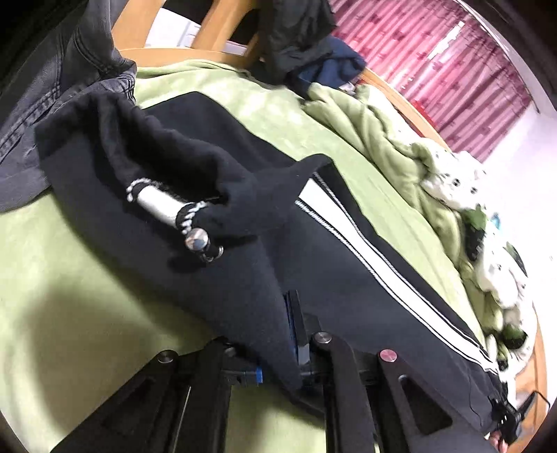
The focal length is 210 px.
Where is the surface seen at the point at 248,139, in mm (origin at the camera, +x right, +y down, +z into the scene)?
(-31, -120, 229)

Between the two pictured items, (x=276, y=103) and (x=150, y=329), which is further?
(x=276, y=103)

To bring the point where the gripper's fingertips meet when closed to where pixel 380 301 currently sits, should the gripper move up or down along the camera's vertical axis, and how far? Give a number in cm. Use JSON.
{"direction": "down", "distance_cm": 2.8}

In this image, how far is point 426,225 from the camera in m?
0.52

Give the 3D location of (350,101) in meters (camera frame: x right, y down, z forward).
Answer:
(0.215, -0.405, 0.493)

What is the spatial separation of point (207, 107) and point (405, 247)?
38.6 centimetres

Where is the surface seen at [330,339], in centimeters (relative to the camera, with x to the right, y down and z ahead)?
(2.2, 3.8, 7.6)

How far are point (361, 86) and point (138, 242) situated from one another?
2.765ft

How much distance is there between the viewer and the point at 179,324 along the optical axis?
0.11m

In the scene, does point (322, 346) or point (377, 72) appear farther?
point (377, 72)

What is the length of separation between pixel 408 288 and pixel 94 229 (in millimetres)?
329

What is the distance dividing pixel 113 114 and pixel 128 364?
169 mm

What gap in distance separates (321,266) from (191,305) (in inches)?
4.57

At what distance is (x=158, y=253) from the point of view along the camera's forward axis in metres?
0.10

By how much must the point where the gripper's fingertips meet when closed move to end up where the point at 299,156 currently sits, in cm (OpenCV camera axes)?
(3.7, -16.5, 17.9)

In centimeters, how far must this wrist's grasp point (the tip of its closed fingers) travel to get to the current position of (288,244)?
5.3

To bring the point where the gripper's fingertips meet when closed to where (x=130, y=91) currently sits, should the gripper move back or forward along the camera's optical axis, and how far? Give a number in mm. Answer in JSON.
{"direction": "forward", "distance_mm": 31}

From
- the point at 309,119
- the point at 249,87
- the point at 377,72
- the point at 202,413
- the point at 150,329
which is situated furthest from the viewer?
the point at 377,72

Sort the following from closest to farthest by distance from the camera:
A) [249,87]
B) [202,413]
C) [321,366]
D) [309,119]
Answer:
[202,413], [321,366], [249,87], [309,119]

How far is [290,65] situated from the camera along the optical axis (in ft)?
1.41

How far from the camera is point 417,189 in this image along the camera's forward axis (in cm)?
52.8

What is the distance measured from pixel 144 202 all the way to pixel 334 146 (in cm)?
44.5

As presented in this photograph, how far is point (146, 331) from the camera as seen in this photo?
0.316ft

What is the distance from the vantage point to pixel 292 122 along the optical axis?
0.40 meters

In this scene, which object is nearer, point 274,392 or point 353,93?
point 274,392

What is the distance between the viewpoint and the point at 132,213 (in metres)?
0.10

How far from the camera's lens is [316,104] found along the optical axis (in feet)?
1.62
